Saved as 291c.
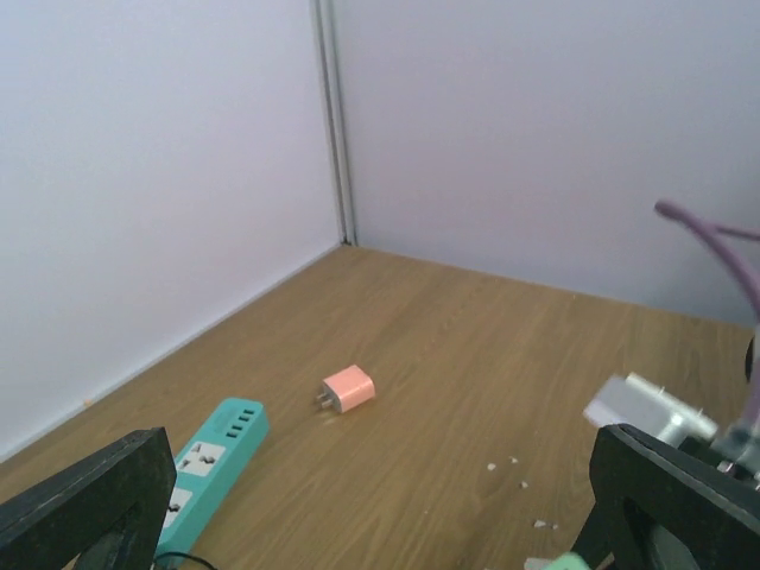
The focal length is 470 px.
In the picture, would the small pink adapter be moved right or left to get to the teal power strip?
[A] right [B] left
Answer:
B
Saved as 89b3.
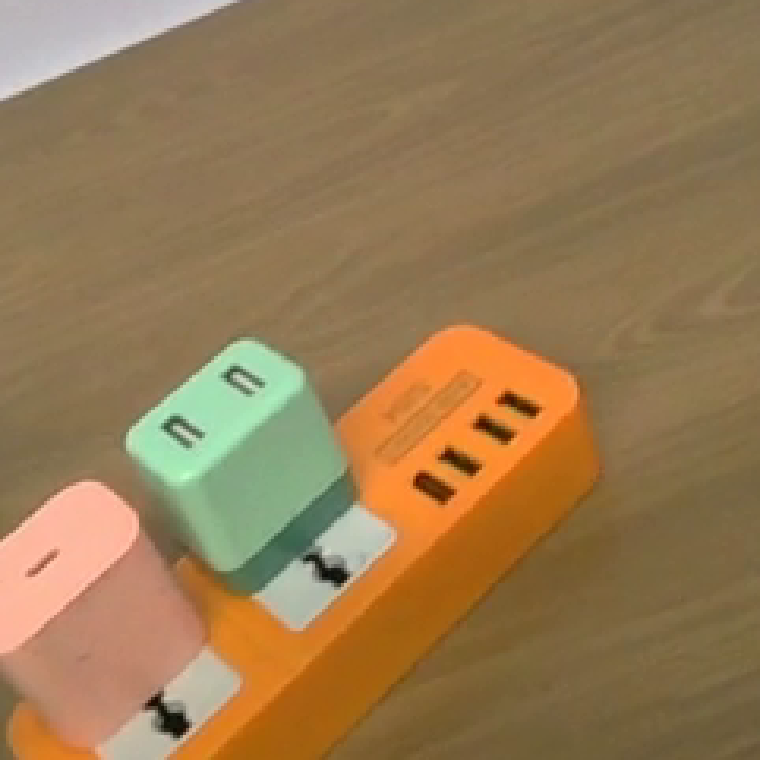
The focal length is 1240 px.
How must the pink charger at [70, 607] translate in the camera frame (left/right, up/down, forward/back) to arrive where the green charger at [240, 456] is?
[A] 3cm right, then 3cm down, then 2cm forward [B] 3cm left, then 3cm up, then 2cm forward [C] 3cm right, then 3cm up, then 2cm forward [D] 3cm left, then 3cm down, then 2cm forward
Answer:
C
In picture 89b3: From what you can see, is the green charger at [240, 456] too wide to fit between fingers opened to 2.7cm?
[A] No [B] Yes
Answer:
B
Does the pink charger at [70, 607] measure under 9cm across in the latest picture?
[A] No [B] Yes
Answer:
B
